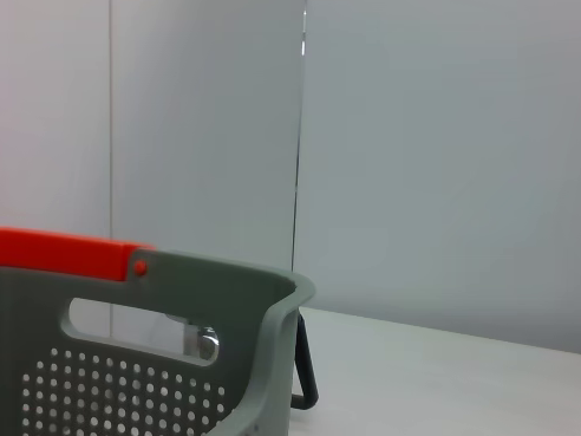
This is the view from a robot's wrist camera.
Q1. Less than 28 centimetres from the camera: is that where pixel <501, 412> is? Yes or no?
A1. No.

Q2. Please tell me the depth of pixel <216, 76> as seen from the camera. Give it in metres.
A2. 0.777 metres.

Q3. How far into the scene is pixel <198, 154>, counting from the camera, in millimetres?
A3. 760 millimetres.

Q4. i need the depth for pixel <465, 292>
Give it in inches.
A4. 36.6 inches.

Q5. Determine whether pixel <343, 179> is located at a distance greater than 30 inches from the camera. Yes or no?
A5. Yes.

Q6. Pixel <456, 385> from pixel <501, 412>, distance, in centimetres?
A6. 6.7 centimetres.

